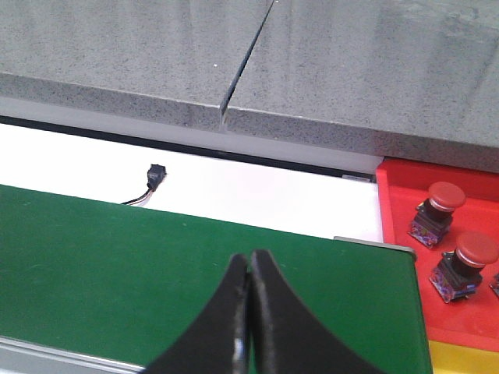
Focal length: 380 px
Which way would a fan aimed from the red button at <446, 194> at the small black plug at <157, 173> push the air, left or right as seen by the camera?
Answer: left
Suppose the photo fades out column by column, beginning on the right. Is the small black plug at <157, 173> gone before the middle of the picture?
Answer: no
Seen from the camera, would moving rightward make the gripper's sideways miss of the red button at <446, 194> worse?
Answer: no
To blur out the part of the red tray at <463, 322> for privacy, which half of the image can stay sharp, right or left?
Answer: left
